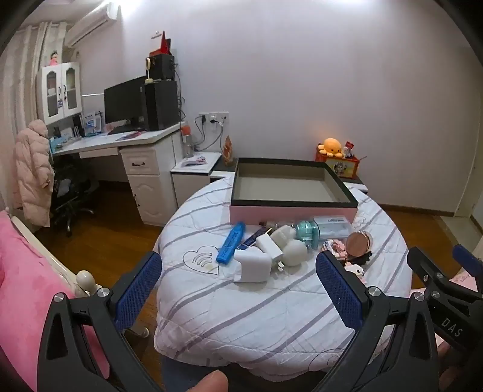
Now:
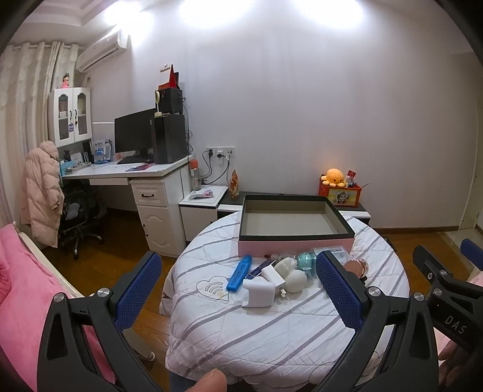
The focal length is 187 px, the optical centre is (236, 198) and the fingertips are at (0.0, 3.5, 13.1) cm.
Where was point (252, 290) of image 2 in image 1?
[245, 263]
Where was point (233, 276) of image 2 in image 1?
[224, 245]
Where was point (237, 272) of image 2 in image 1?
[228, 241]
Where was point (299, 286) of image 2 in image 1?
[298, 259]
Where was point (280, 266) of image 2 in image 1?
[277, 234]
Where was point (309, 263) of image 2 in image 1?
[310, 233]
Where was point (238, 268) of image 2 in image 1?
[229, 236]
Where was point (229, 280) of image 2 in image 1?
[219, 251]
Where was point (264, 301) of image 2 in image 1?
[258, 276]
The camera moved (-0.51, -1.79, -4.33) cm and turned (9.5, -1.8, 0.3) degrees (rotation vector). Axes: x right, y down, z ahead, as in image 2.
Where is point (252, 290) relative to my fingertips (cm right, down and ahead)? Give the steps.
Match in image 1: (245, 263)
Lens distortion: too large to triangulate
Depth ~ 27.3 cm
Right of the camera ~ 2.6 cm
Down from the camera ~ 14.9 cm
Offset = (right, down, depth) - fingertips = (2.6, 14.9, 27.3) - (0.0, 3.5, 13.1) = (2.6, 11.4, 14.2) cm
Would closing now pinch that exact spot? no
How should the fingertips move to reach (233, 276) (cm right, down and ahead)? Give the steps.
Match in image 1: (224, 245)
Lens distortion: small
Corrected for the turn = (224, 245) rotated by (-9.5, 1.8, -0.3) degrees = (230, 280)
Disparity in y = 280 - 276 = 4 px, too small to triangulate
Depth ~ 34.5 cm
Right of the camera ~ -0.7 cm
Down from the camera ~ 15.3 cm
Offset = (right, down, depth) - fingertips = (-0.7, 15.3, 34.5) - (0.0, 3.5, 13.1) = (-0.7, 11.8, 21.4) cm
Would closing now pinch that exact spot? no
